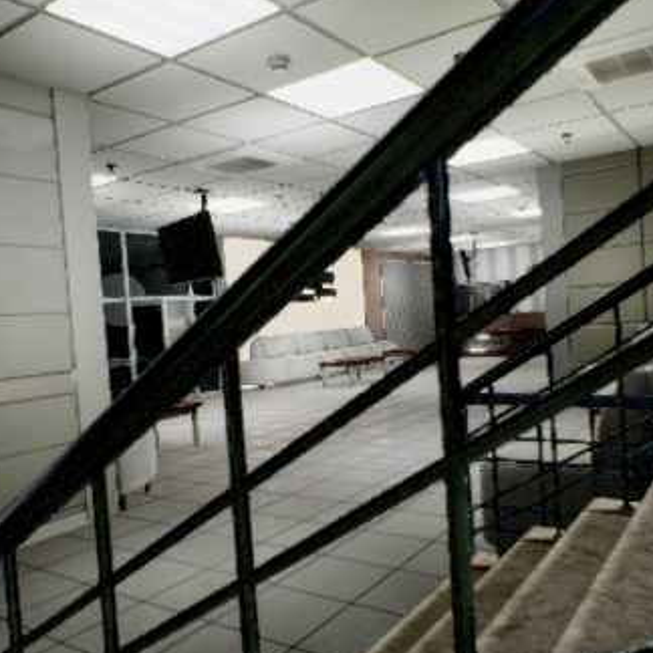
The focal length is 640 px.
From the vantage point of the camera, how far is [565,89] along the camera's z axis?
583 cm

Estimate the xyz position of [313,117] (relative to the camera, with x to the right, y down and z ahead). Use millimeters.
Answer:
(-142, -1915, 5997)

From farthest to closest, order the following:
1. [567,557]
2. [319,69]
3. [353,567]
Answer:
[319,69] > [353,567] > [567,557]

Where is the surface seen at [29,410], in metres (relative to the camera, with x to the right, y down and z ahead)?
(-2.13, 0.60, 4.47)

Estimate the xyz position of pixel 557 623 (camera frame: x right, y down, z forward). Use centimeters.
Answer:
(66, 86, 188)

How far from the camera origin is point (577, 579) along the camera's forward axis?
7.13ft

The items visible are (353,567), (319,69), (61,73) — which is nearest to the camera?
(353,567)

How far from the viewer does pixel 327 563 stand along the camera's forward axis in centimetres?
379

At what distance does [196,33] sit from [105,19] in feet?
1.85

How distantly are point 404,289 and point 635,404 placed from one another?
56.7 ft

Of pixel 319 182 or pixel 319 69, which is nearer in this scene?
pixel 319 69

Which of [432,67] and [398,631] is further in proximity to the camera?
[432,67]

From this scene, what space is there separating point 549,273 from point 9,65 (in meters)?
4.69

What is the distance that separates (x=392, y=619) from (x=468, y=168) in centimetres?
686

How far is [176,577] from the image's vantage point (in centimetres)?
368

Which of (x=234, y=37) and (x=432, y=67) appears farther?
(x=432, y=67)

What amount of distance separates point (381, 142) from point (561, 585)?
1.94 m

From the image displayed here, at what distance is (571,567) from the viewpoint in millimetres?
2275

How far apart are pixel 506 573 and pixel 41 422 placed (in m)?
3.39

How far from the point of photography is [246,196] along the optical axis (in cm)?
943

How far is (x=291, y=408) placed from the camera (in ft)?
34.7

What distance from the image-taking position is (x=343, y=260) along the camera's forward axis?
57.9 ft

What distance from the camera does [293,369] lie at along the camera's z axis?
14.0m
